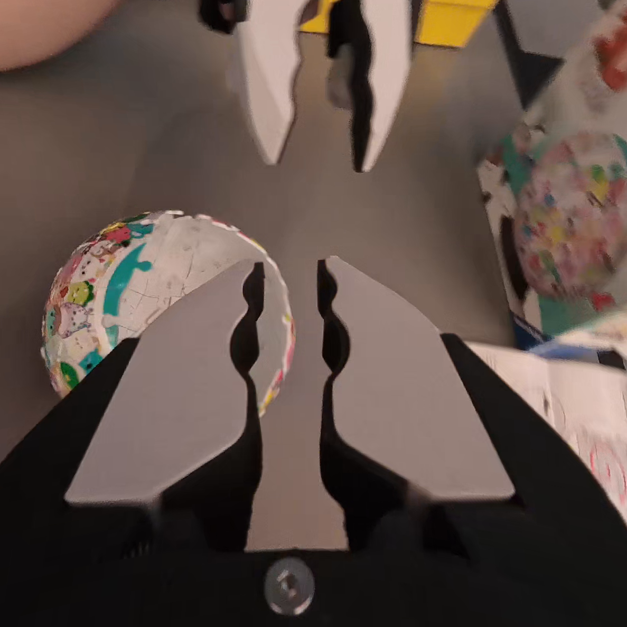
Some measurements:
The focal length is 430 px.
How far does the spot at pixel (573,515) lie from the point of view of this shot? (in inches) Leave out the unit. 2.5
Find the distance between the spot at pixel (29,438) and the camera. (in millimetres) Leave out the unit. 72
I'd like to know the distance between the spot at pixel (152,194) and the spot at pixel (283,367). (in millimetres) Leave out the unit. 208
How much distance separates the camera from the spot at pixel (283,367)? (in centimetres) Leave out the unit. 22.0
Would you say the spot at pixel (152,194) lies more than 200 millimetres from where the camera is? Yes.
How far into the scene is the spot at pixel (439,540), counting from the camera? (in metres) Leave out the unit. 0.065
